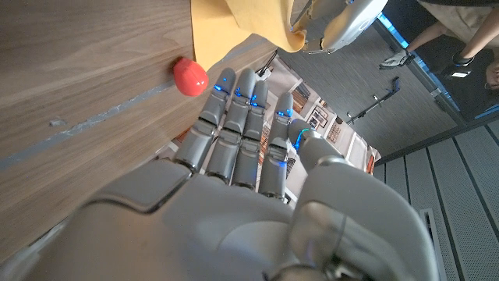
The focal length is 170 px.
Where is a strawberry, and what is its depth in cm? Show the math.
Location: (189, 75)
Endpoints: (177, 88), (200, 65)
Apparent size = sqrt((200 - 177)^2 + (88 - 65)^2) = 33 px
Real size: about 5.6 cm
Distance from the camera = focal length * real size / apparent size = 170 * 5.6 / 33 = 28.8 cm
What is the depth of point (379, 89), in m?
1.668
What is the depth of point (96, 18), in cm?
16.2
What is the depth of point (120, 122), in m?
0.307
